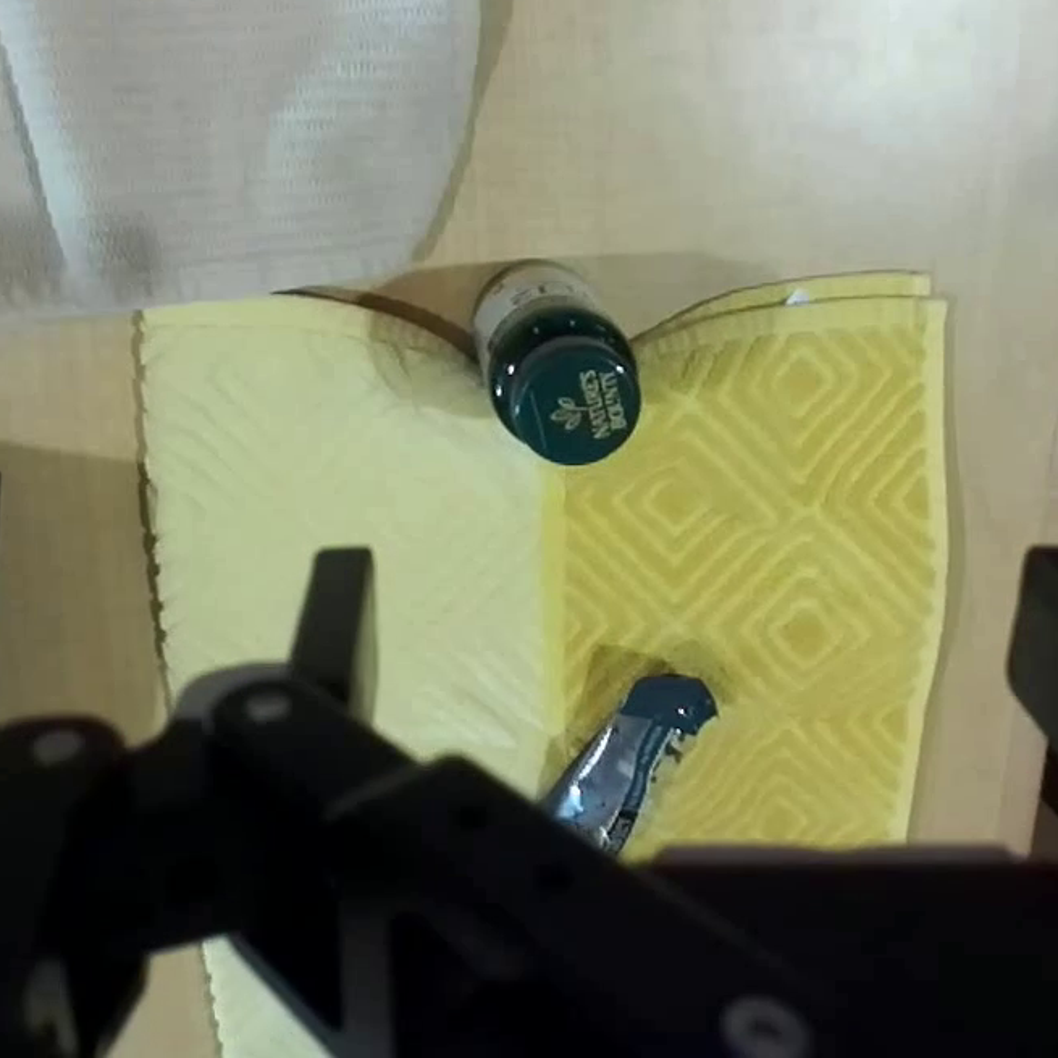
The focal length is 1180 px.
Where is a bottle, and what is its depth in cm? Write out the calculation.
Pixel: (548, 341)
Endpoints: (495, 407), (613, 321)
Span in the image = sqrt((613 - 495)^2 + (407 - 321)^2) = 146 px
Actual span ≈ 4.6 cm
Depth = focal length * actual span / span in the image = 1180 * 4.6 / 146 = 37.2 cm
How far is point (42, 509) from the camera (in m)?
0.478
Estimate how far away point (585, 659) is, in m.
0.515
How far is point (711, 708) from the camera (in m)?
0.502
